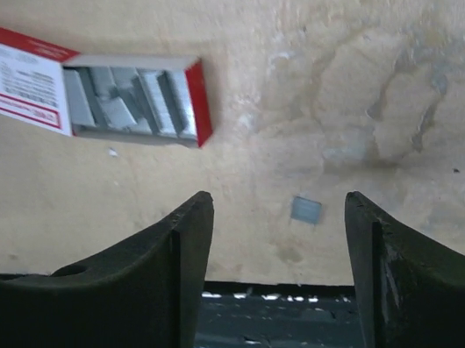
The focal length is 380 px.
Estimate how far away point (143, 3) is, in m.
0.15
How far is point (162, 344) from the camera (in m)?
0.09
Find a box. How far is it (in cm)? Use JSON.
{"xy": [121, 97], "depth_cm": 16.1}
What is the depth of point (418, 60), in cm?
13.4
